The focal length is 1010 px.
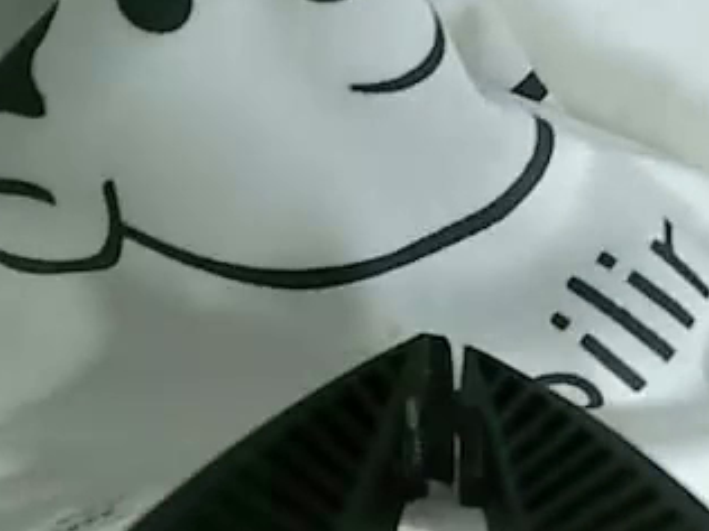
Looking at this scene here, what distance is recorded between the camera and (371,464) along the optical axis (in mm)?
109

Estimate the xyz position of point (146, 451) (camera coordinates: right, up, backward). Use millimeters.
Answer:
(-30, -27, -154)

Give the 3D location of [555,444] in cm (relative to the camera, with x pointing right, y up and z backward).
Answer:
(2.2, -2.0, -11.0)

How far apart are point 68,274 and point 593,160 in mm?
76

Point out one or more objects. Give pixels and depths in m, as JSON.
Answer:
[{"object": "crumpled white shirt", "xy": [252, 148], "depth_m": 0.141}]

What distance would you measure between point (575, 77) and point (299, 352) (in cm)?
6.4

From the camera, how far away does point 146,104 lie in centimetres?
14.0

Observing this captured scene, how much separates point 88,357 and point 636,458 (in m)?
0.084

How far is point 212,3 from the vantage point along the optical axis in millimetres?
135

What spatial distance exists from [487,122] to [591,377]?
4.1 cm

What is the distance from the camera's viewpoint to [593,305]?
14.5cm

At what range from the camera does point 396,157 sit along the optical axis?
0.140 meters

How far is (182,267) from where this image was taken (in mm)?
149

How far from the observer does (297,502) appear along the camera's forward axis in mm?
103

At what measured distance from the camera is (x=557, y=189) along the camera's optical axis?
5.60 inches
